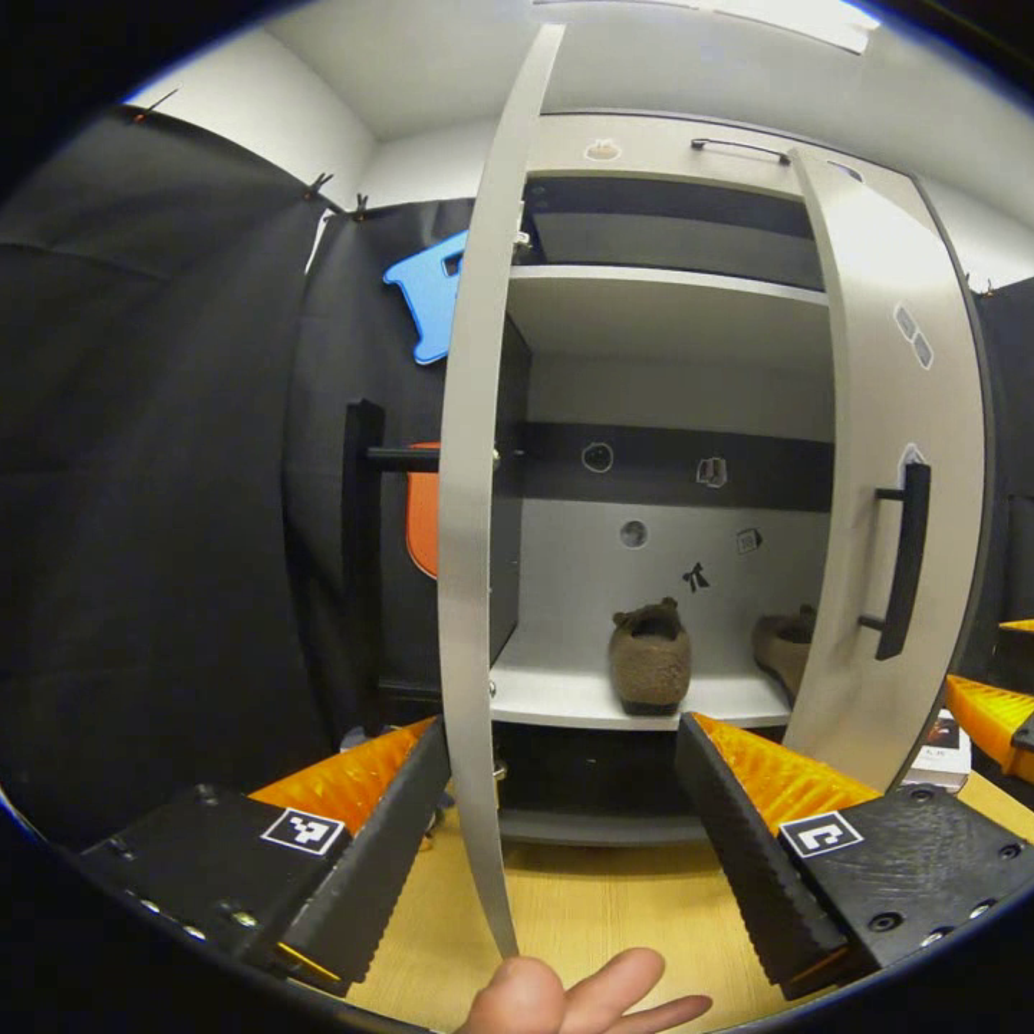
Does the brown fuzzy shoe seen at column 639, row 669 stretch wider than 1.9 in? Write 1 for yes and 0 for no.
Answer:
1
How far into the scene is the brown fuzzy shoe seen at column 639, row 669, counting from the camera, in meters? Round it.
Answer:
Approximately 0.42 m.
